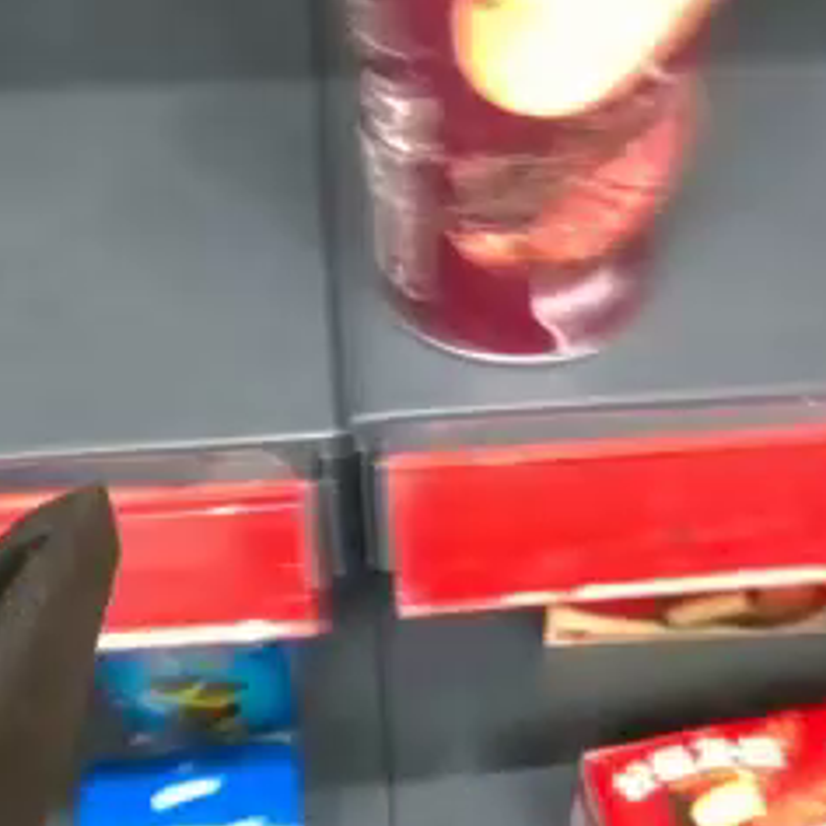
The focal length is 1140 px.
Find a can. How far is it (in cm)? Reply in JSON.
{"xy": [523, 33], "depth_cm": 19.9}
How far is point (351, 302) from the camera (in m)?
0.284
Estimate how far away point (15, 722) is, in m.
0.096
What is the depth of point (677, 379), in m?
0.264
